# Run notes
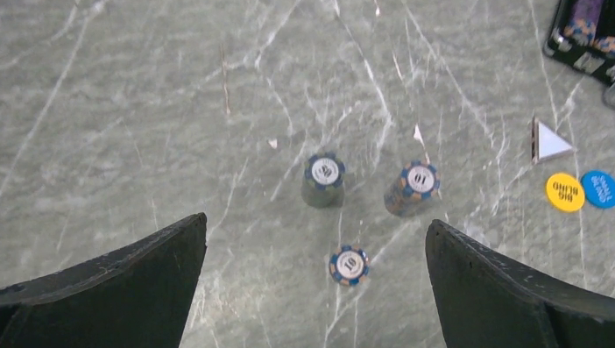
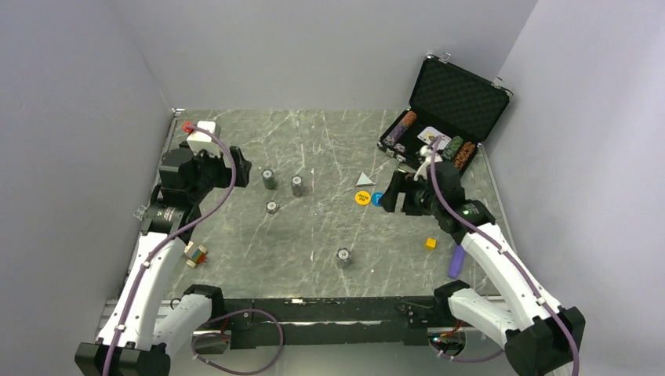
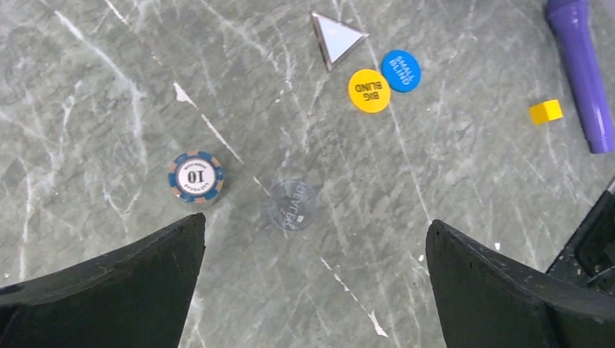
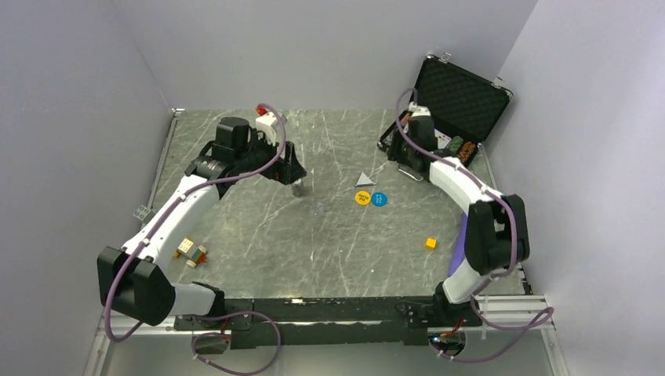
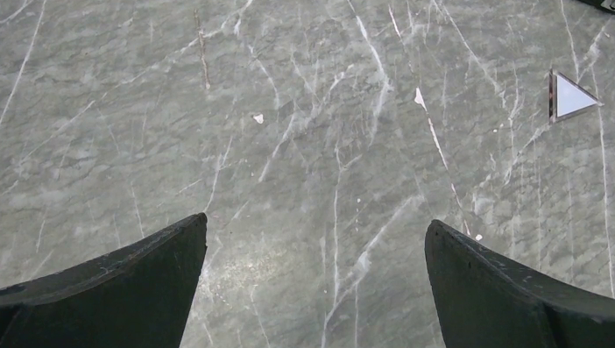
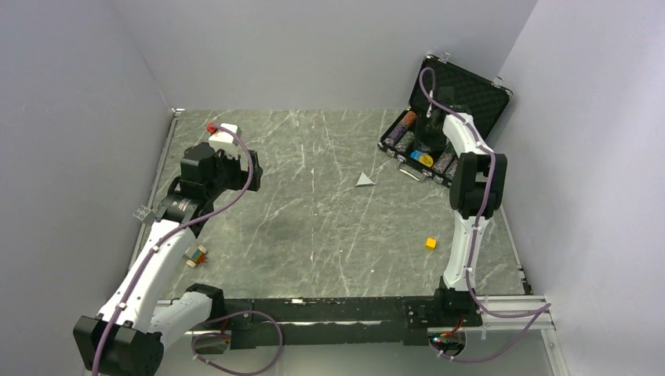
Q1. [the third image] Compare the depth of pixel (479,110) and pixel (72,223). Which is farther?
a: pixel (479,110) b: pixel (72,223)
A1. a

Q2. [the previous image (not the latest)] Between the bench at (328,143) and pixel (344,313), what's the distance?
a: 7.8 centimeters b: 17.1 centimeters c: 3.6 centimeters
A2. b

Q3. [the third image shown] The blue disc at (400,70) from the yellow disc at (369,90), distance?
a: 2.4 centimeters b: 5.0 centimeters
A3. b

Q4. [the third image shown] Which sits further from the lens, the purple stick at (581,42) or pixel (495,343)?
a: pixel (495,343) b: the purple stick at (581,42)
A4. b

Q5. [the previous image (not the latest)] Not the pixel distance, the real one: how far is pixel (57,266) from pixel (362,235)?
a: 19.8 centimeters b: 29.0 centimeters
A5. b

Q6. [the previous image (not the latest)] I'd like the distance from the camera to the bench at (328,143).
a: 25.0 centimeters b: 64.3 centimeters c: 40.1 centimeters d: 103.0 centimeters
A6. c

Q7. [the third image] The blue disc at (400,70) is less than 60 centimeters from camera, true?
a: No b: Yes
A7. b

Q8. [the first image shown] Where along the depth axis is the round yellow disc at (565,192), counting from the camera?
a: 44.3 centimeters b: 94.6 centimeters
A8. a

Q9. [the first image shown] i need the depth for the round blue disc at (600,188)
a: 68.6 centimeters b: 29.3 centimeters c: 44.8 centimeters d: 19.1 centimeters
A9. c

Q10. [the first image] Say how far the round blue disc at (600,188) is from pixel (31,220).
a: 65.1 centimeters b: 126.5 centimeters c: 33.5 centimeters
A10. a

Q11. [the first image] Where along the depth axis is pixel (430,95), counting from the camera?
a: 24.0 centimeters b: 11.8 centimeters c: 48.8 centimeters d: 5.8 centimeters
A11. c

